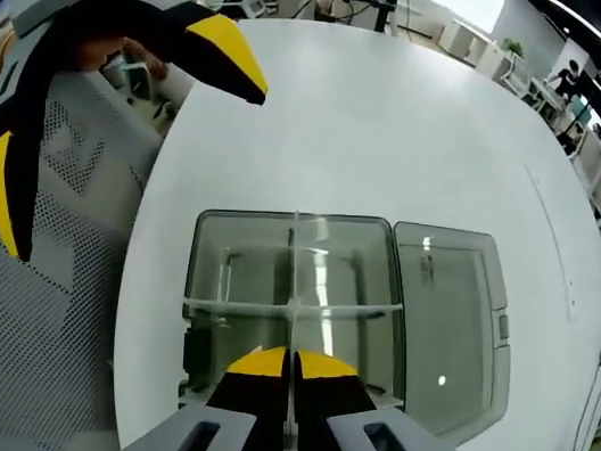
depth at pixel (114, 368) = 11.9 cm.
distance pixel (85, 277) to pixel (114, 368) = 8.1 cm.
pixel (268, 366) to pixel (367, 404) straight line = 4.1 cm.
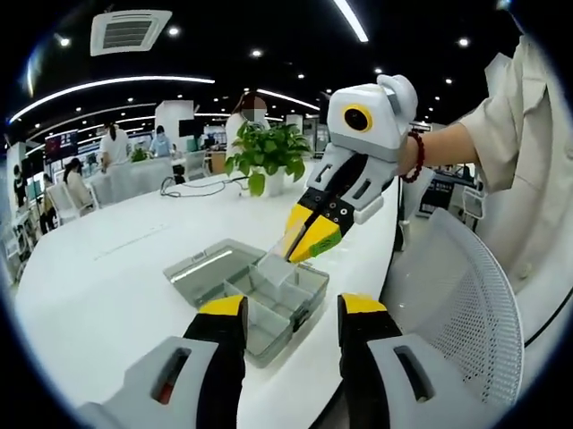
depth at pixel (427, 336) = 13.6 cm.
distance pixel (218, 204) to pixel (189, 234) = 25.4 cm.
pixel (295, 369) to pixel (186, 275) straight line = 22.5 cm.
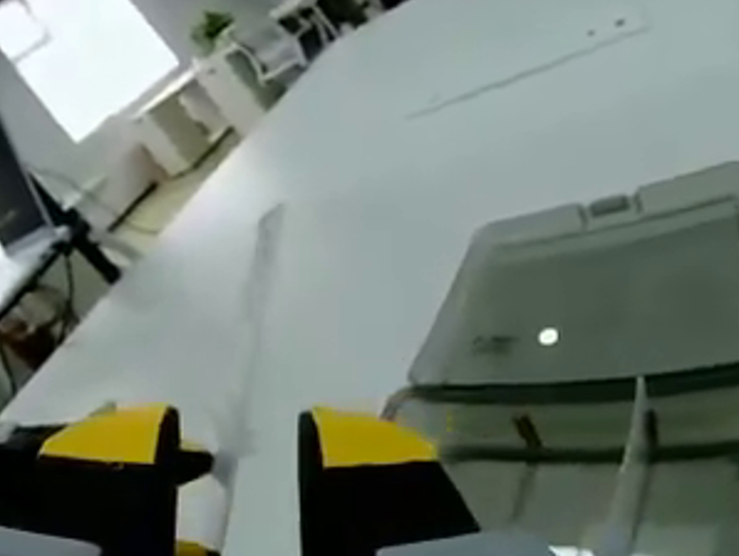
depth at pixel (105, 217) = 441.1 cm.
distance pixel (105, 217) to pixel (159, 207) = 72.8 cm.
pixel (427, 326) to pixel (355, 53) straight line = 80.6 cm.
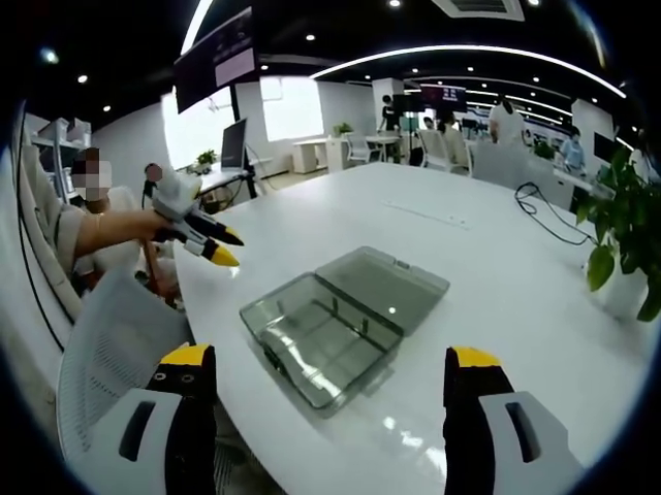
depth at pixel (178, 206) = 26.7 cm.
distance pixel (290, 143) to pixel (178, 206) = 513.9 cm.
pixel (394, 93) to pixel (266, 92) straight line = 311.7 cm.
